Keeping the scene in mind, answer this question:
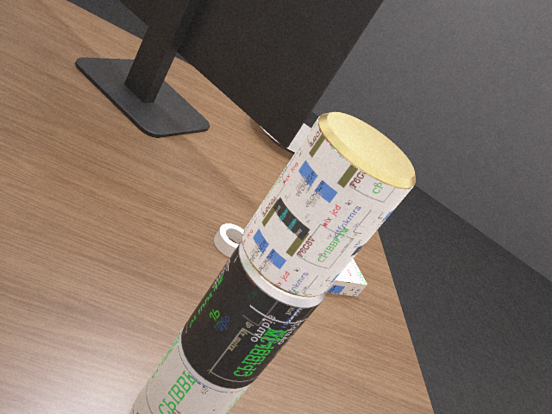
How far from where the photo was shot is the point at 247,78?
2.663ft

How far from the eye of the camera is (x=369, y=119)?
12.511ft

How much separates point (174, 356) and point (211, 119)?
0.67 meters

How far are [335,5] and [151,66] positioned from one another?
1.109 feet

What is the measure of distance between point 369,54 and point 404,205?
110.3 cm

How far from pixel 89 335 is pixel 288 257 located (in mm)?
278

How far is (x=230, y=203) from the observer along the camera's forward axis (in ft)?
2.69

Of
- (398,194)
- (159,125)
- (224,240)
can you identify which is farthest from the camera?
(159,125)

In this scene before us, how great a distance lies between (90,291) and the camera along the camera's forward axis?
54.8cm

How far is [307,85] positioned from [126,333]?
17.13 inches

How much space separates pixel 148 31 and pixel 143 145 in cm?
20.0

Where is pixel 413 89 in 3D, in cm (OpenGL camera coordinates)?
(97.2, 83.2, -363.5)

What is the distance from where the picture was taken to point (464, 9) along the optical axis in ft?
10.99

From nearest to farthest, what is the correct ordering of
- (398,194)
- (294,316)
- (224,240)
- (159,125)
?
(398,194), (294,316), (224,240), (159,125)

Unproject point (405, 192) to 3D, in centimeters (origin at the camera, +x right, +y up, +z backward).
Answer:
(7.9, 0.9, -31.5)

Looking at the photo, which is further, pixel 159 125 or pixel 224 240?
pixel 159 125

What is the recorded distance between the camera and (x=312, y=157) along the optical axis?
1.020 feet

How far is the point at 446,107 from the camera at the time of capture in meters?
3.61

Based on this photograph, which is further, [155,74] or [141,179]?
[155,74]

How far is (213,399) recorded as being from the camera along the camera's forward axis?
0.41 meters

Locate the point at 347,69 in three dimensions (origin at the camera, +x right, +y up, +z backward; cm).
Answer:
(51.6, 99.8, -373.0)

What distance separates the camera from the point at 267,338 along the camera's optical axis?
0.37m

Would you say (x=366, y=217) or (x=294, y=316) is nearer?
(x=366, y=217)
